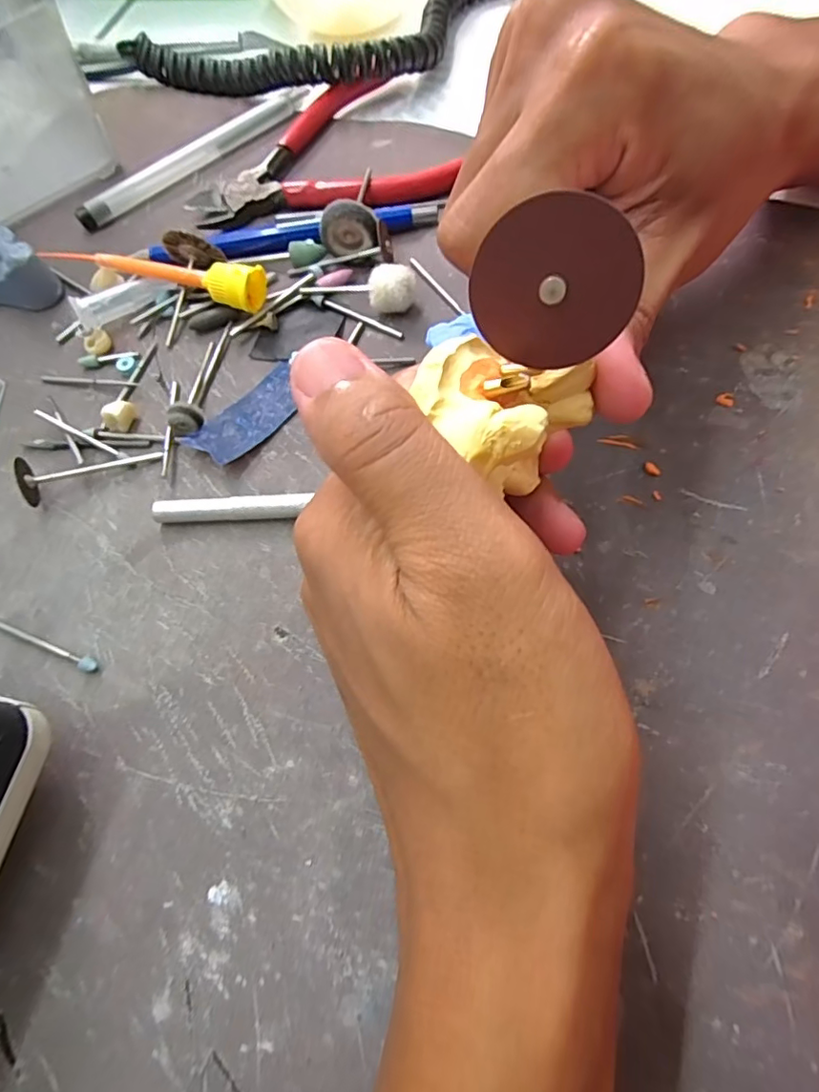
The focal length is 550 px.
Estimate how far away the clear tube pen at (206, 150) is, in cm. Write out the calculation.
Opposite edges: (79, 223), (308, 92)
Actual span parallel to the image plane: about 12.2 cm
Span in the image = sqrt((308 - 79)^2 + (223 - 92)^2) = 264 px
Distance from the camera = focal length * actual span / span in the image = 550 * 12.2 / 264 = 25.4 cm
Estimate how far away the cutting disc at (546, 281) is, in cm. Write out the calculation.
Opposite edges: (556, 191), (556, 370)
Actual span parallel to the image plane: about 3.5 cm
Span in the image = 370 - 191 = 179 px
Distance from the camera = focal length * actual span / span in the image = 550 * 3.5 / 179 = 10.8 cm
